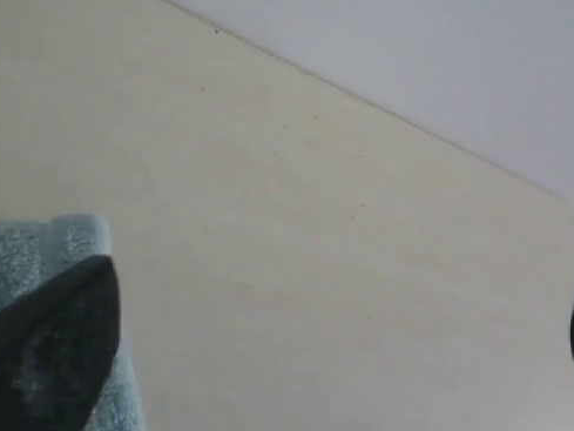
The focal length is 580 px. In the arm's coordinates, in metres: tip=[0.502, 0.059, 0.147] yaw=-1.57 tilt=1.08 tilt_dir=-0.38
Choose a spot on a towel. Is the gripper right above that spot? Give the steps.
Towel: pixel (25, 254)
Where the gripper would land: (117, 408)
Error right in the picture ~ -0.046 m
Error up in the picture ~ 0.049 m
Picture right, in the arm's axes = (cos(yaw), sin(yaw)) = (cos(-1.57), sin(-1.57)) = (0.001, -1.000)
Picture up, in the arm's axes = (-sin(yaw), cos(yaw)) = (1.000, 0.001)
Move = error right * picture right + error up * picture up = -0.046 * (0.001, -1.000) + 0.049 * (1.000, 0.001) = (0.049, 0.046) m
Goal = tip + move = (0.502, 0.059) + (0.049, 0.046) = (0.551, 0.105) m
Length of the move = sqrt(0.049**2 + 0.046**2) = 0.067 m
Lined up (within 0.02 m)? 0.067 >= 0.02, so no
